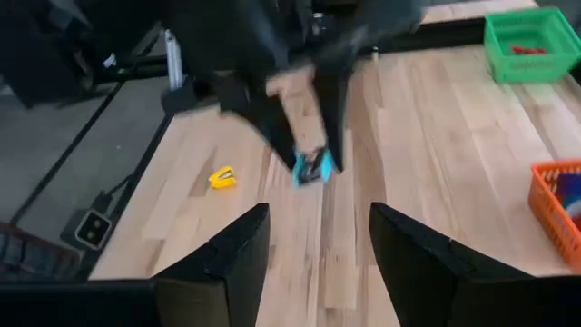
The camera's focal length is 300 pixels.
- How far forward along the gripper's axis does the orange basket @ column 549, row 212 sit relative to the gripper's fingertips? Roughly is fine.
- Roughly 7 in.
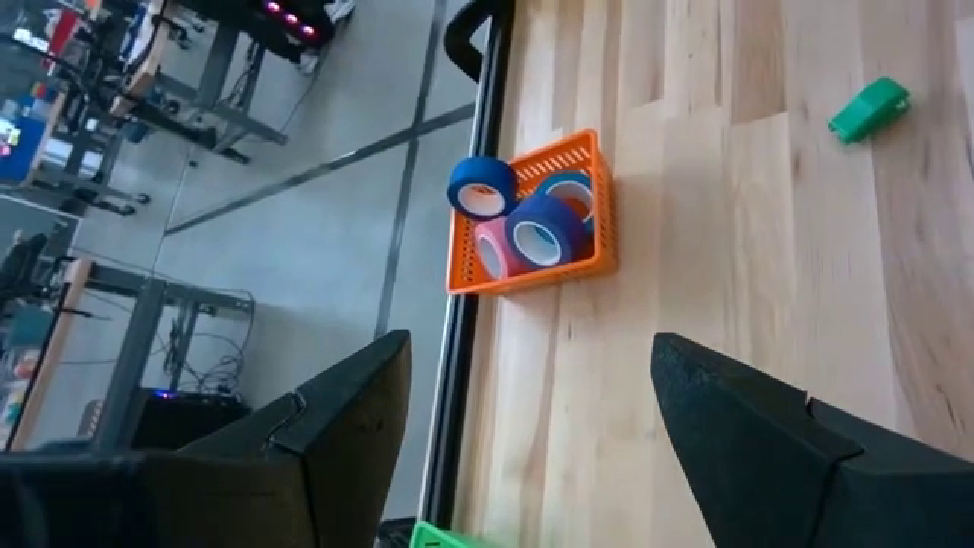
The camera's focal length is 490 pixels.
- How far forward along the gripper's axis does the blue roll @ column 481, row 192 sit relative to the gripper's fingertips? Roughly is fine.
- Roughly 13 in.
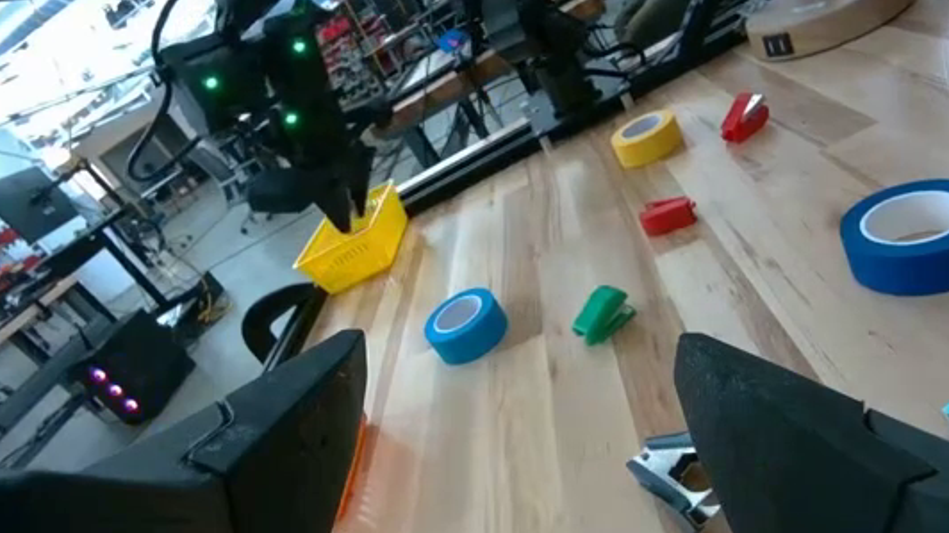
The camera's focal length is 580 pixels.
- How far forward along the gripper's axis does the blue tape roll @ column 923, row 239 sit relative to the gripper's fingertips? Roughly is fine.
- Roughly 6 in.
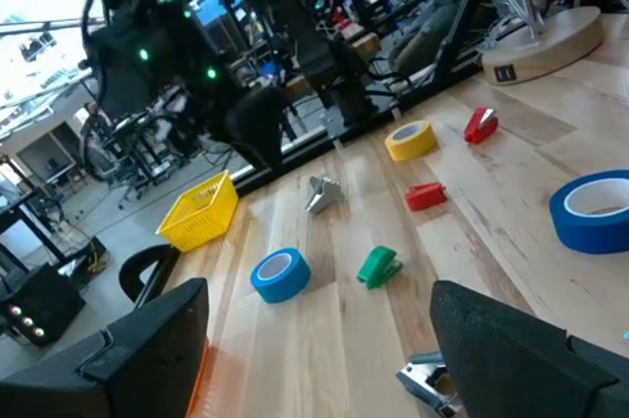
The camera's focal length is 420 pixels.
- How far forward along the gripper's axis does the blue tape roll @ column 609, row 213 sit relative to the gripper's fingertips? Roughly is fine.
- Roughly 7 in.
